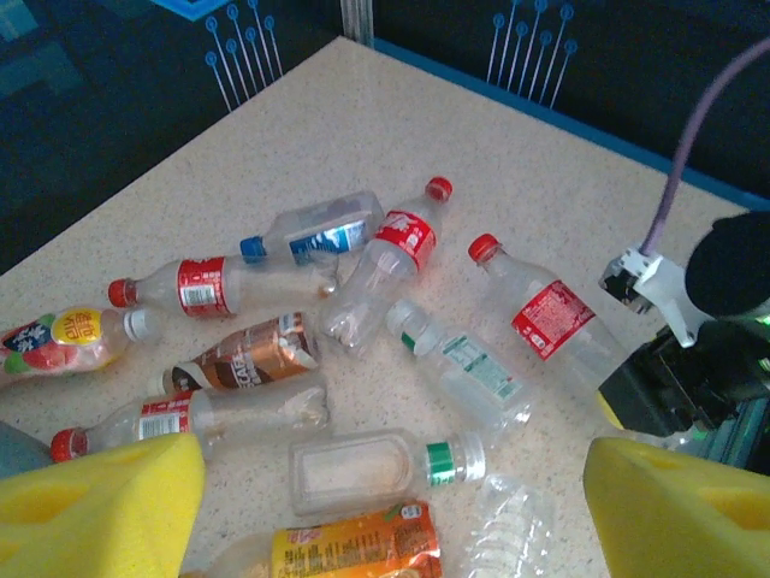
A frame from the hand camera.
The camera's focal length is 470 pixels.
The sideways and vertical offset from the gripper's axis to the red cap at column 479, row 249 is 8.4 centimeters to the right and 10.2 centimeters down.
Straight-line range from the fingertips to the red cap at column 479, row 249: 38.2 centimeters.
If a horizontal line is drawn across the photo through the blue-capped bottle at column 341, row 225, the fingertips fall below it.
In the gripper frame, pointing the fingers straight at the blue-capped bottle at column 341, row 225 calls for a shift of 5.7 centimeters to the left and 9.9 centimeters down.
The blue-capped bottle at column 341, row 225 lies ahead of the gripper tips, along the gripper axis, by 41.9 centimeters.
